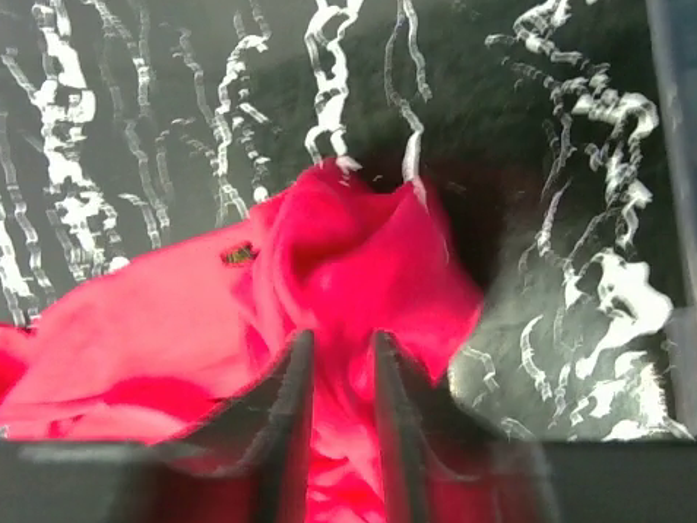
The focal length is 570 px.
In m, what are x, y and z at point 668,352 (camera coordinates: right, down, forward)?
(0.136, 0.039, 0.240)

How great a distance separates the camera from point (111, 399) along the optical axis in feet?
1.262

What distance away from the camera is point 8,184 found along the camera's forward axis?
17.01 inches

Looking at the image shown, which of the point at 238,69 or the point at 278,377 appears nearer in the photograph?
the point at 278,377

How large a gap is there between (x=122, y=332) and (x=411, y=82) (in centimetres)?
25.0

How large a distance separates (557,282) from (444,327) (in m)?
0.060

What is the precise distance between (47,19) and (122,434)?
0.920ft

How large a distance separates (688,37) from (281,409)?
21.3 centimetres

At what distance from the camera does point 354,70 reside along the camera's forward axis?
0.280 m

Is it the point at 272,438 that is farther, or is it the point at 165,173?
the point at 165,173

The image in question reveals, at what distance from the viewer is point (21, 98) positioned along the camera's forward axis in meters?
0.402

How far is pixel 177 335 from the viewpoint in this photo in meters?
0.361

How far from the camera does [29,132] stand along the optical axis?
40.6cm

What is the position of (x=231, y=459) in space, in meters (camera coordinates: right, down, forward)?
(-0.015, 0.025, 0.071)

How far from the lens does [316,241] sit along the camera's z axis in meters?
0.217

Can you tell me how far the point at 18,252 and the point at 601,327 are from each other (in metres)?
0.419

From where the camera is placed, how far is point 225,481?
0.042 metres

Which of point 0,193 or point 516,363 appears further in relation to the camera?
point 0,193

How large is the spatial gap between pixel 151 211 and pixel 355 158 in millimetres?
152

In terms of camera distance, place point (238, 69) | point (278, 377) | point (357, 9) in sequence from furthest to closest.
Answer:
point (238, 69)
point (357, 9)
point (278, 377)

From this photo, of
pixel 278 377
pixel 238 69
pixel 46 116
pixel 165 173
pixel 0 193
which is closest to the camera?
pixel 278 377

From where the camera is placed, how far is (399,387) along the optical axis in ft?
0.334

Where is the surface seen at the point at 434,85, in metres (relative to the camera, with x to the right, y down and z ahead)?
(0.039, -0.080, 0.263)
